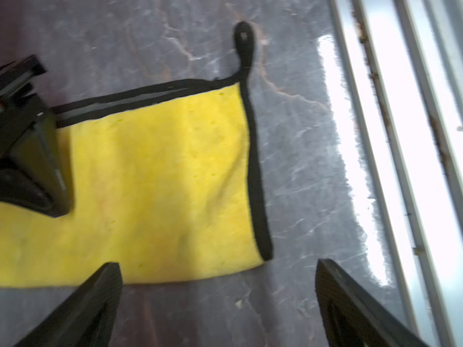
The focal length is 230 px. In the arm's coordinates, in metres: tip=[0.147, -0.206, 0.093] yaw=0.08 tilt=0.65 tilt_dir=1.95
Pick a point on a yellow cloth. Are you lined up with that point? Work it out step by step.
Yellow cloth: pixel (158, 215)
Going straight down, the gripper lands at: (241, 231)
Error right in the picture ≈ -0.068 m
Error up in the picture ≈ 0.008 m
Picture right, in the arm's axes = (cos(yaw), sin(yaw)) = (cos(0.08), sin(0.08)) = (0.997, 0.080)
Picture up, in the arm's axes = (-sin(yaw), cos(yaw)) = (-0.080, 0.997)
Move = error right · picture right + error up · picture up = -0.068 · (0.997, 0.080) + 0.008 · (-0.080, 0.997) = (-0.068, 0.003) m
Goal = tip + move = (0.147, -0.206) + (-0.068, 0.003) = (0.079, -0.203) m
Length of the move = √((-0.068)² + 0.003²) = 0.068 m
Lined up (within 0.02 m)? 0.068 ≥ 0.02, so no
